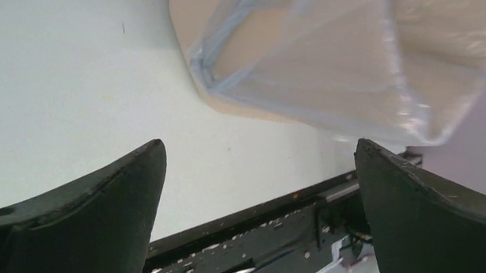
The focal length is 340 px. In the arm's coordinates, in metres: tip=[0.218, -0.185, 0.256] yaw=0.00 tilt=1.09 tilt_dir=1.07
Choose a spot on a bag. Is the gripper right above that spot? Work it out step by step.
Bag: pixel (344, 44)
Going straight down, the gripper lands at: (91, 127)
Error right in the image ~ 0.084 m
Error up in the image ~ 0.057 m
Image right, in the arm's axes = (cos(yaw), sin(yaw)) = (cos(0.00), sin(0.00)) = (1.000, 0.000)
Image up, in the arm's axes = (-sin(yaw), cos(yaw)) = (0.000, 1.000)
Move = error right * image right + error up * image up = 0.084 * (1.000, 0.000) + 0.057 * (0.000, 1.000) = (0.084, 0.057) m
Goal = tip + move = (0.218, -0.185) + (0.084, 0.057) = (0.302, -0.128) m
Distance to move = sqrt(0.084**2 + 0.057**2) = 0.102 m
Lined up (within 0.02 m)? 0.102 >= 0.02, so no
